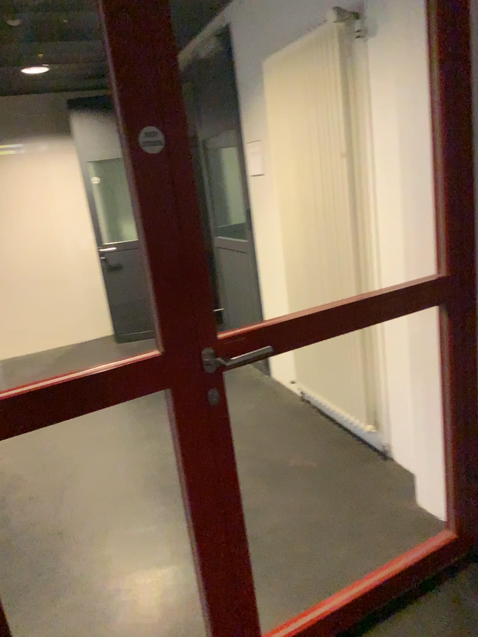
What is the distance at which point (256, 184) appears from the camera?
3.58m

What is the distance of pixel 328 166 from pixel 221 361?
1.51m

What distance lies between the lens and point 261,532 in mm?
2303

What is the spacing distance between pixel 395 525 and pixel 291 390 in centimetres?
150

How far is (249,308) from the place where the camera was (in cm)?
420

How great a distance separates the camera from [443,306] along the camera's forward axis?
176 centimetres

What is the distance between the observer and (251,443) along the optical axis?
3090 millimetres

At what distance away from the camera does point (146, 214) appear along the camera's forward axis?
121cm

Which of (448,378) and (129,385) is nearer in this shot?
(129,385)

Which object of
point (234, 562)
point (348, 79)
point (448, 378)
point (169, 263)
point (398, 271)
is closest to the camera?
point (169, 263)

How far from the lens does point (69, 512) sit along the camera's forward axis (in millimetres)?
2639

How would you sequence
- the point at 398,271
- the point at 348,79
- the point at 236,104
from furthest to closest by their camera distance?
the point at 236,104 → the point at 348,79 → the point at 398,271

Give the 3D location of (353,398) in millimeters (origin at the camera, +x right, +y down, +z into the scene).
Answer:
(629, 472, 2875)

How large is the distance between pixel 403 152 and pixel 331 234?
719 millimetres

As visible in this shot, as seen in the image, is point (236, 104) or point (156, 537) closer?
point (156, 537)

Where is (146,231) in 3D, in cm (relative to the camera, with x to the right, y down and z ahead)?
(-21, -19, 123)

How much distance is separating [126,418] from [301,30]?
2.65 metres

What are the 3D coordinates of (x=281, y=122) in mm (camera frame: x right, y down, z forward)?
(240, -1049, 2922)

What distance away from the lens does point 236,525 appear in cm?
146

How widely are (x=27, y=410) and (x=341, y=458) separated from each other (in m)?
1.99

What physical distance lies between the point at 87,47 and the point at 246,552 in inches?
133

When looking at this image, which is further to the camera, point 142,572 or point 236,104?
point 236,104

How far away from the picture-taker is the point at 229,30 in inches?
138
